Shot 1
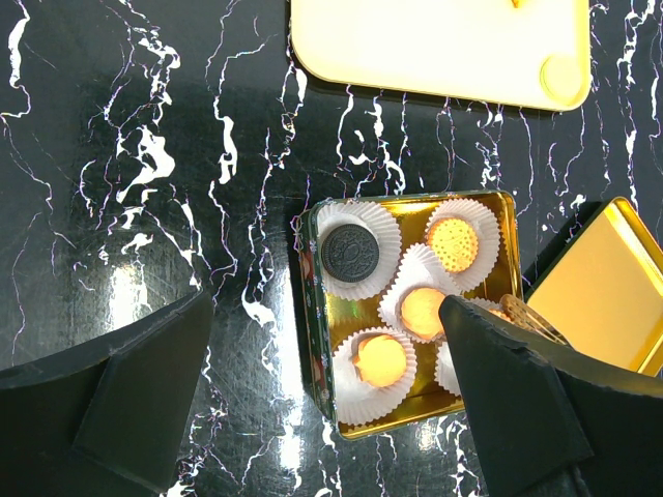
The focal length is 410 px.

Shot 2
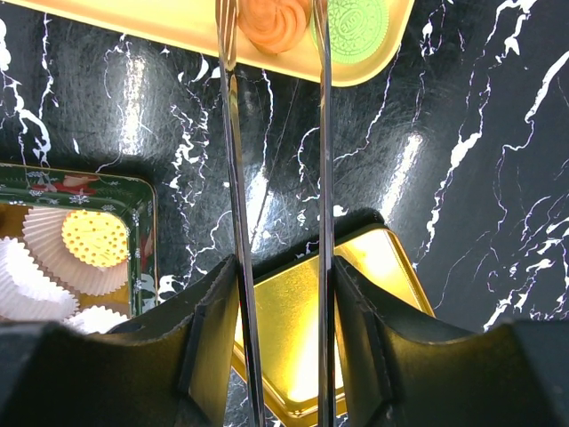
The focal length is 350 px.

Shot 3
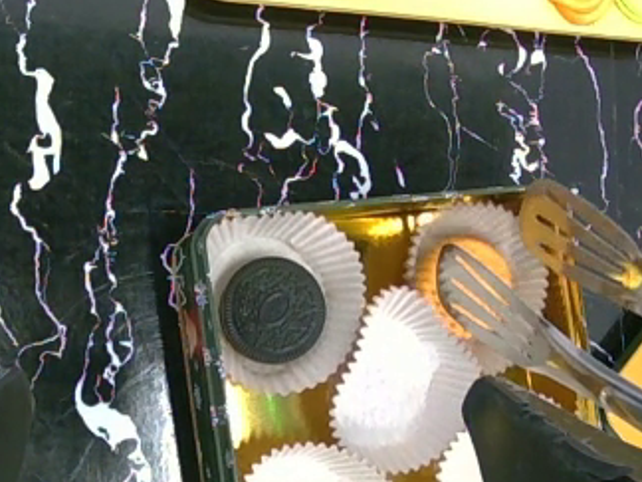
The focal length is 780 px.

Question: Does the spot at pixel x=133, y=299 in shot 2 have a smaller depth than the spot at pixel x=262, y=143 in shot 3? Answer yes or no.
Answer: Yes

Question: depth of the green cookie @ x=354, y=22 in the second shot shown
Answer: About 7.8 inches

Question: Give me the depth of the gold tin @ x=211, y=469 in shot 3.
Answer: About 11.8 inches

